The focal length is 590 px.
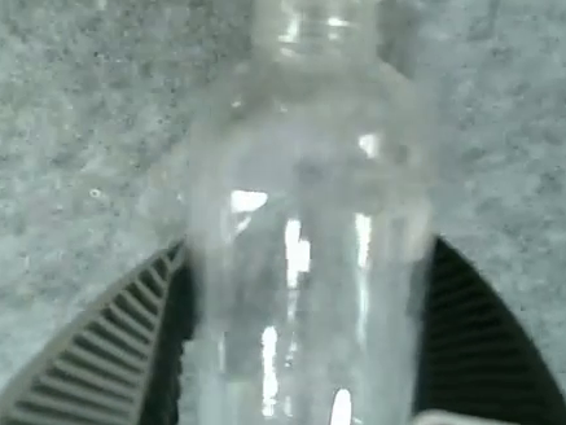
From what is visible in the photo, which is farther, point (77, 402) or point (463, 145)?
point (463, 145)

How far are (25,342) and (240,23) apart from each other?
11.2cm

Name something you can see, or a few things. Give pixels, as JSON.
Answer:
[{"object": "clear bottle", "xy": [305, 266]}]

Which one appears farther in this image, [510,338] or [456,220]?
[456,220]

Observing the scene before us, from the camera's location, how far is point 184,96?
0.13 m

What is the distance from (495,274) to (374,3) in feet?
0.26

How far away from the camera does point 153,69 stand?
0.13m

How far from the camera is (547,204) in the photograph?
146 millimetres

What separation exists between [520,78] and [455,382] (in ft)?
0.23

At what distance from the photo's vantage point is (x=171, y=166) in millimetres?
140

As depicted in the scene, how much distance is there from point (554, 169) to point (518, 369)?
61mm

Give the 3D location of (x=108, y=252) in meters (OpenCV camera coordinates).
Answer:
(-0.046, 0.010, 0.153)

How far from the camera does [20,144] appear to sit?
138mm

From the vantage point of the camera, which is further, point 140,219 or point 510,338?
point 140,219

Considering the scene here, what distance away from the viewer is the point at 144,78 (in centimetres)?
12.9

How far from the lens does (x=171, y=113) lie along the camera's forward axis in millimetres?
133

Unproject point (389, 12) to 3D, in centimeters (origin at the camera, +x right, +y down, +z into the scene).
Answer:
(2.2, -4.2, 12.2)

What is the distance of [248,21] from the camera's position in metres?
0.12
